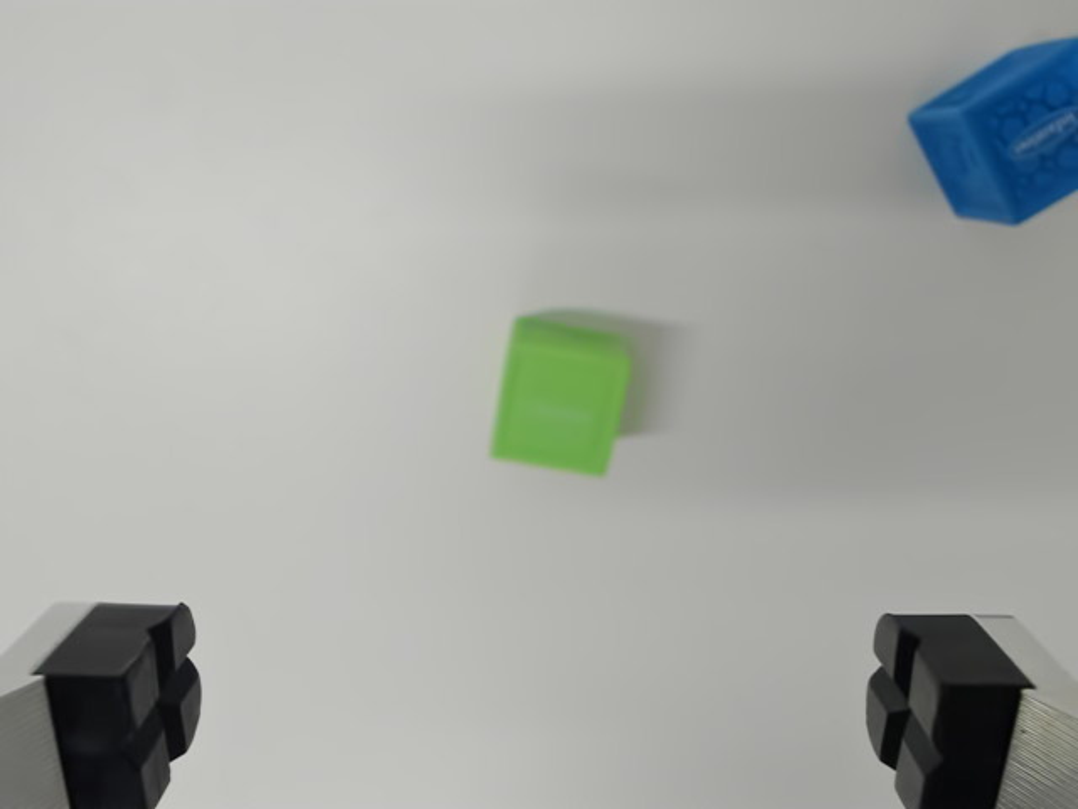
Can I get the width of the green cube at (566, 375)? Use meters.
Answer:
0.052 meters
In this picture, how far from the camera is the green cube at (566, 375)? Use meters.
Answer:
0.367 meters
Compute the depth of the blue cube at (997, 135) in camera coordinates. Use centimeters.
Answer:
33.8 centimeters
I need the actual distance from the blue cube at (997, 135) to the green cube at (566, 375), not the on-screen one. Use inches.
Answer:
7.7 inches
